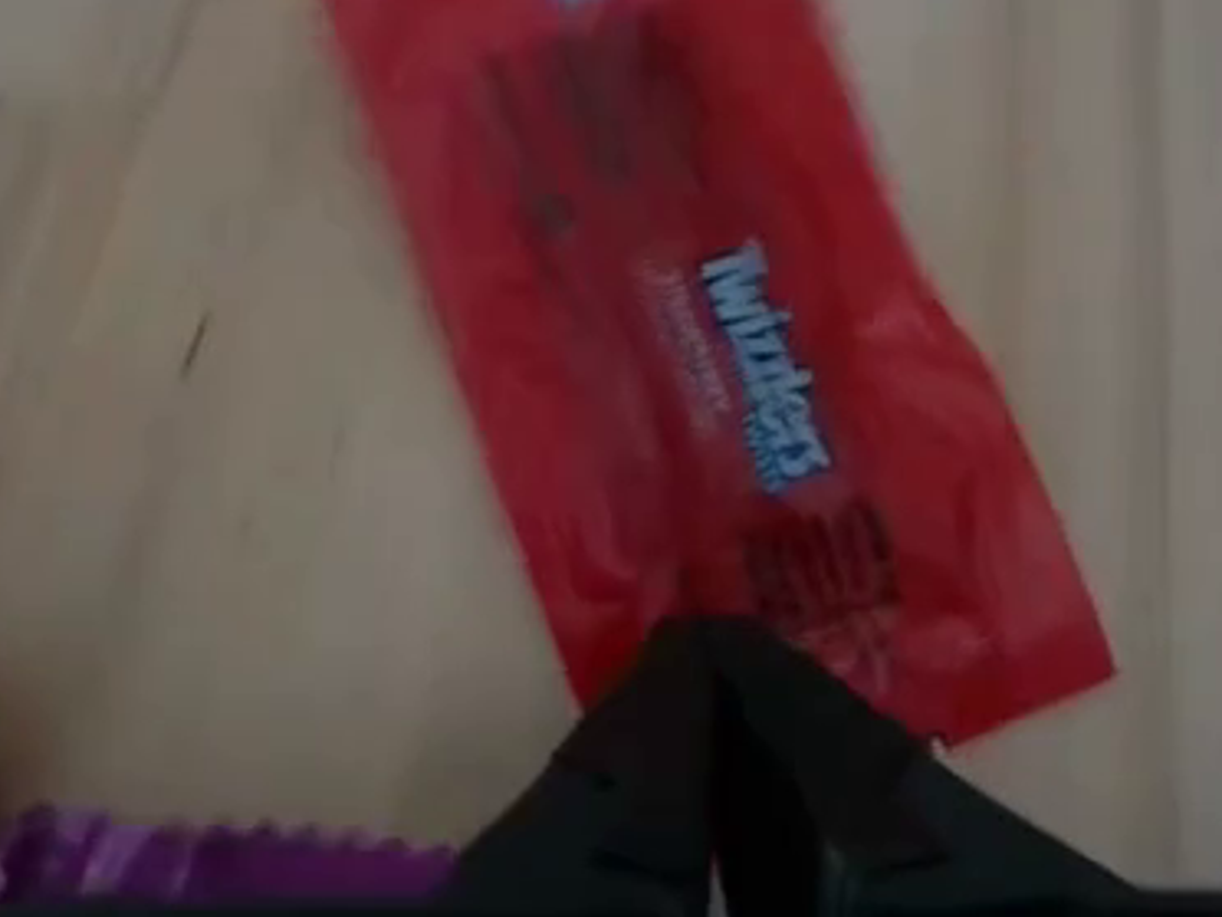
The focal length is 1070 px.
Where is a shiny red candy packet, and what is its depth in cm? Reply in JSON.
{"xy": [681, 373], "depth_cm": 11.2}
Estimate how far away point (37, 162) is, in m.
0.119
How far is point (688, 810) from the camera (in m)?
0.067
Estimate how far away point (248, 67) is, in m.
0.126
